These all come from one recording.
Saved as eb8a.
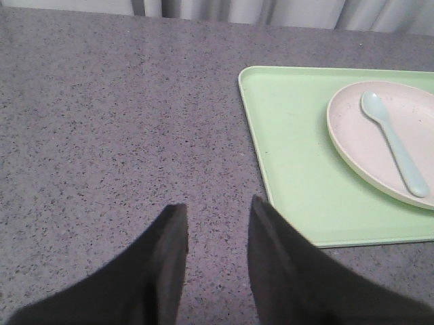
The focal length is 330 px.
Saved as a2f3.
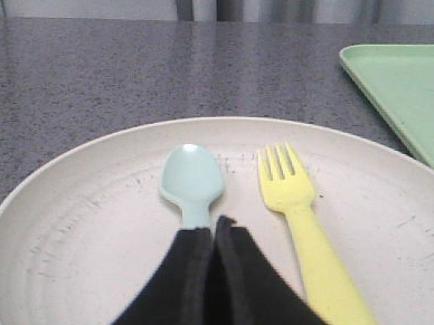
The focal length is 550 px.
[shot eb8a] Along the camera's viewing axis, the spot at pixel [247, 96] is seventeen inches out.
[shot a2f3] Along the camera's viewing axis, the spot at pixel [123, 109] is fifteen inches out.
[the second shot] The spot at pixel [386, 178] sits eleven inches from the camera.
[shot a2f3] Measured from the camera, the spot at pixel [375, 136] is fourteen inches away.
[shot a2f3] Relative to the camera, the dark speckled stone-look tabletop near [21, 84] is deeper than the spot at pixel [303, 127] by five inches.
